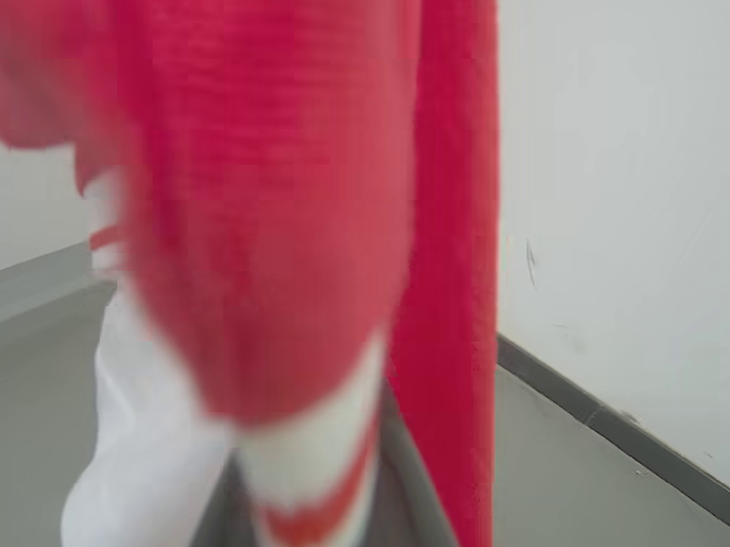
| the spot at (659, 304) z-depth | 640 mm |
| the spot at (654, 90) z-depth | 584 mm |
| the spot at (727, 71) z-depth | 541 mm |
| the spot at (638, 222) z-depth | 629 mm |
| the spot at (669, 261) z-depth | 622 mm |
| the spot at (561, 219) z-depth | 682 mm |
